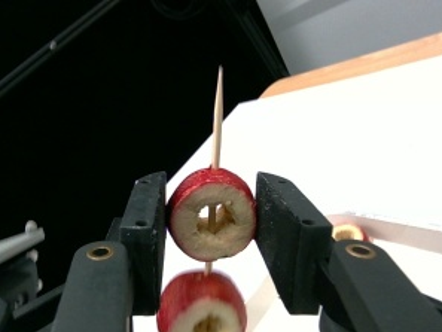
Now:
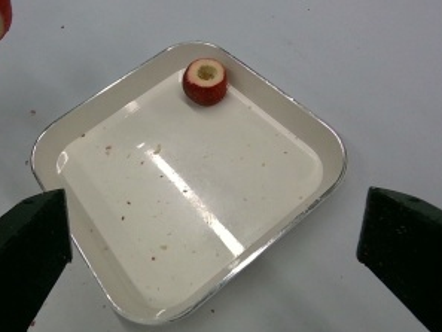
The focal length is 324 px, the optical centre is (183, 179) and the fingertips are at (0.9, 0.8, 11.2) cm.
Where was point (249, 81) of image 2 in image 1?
[391, 229]
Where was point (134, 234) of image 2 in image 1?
out of view
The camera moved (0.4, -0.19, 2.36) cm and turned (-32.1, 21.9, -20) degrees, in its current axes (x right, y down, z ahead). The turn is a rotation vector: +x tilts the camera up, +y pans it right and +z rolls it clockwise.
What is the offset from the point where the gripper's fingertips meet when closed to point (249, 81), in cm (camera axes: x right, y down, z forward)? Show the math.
Match in image 1: (391, 229)
Lens distortion: small
With the camera's turn undone = (391, 229) rotated by (32.1, -21.9, 20) degrees = (252, 90)
Shift in y = 90 - 81 = 9 px, too small to triangulate
Depth by eye ≈ 21.2 cm
Right of the camera = (x - centre x) × depth / focal length = (249 - 183) × 21.2 / 324 = 4.3 cm
Down from the camera = (y - centre y) × depth / focal length = (81 - 179) × 21.2 / 324 = -6.4 cm
From the fingertips = (right, down, depth) - fingertips = (4.3, -6.4, 21.2) - (0.9, 0.8, 11.2) = (3.4, -7.2, 10.0) cm
Between the fingers? no
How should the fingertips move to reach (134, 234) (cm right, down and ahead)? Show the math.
Match in image 1: out of view, so can't triangulate
Depth by eye ≈ 18.4 cm
Right of the camera = (x - centre x) × depth / focal length = (134 - 183) × 18.4 / 324 = -2.8 cm
Down from the camera = (y - centre y) × depth / focal length = (234 - 179) × 18.4 / 324 = 3.1 cm
From the fingertips = (right, down, depth) - fingertips = (-2.8, 3.1, 18.4) - (0.9, 0.8, 11.2) = (-3.7, 2.3, 7.2) cm
Between the fingers? no
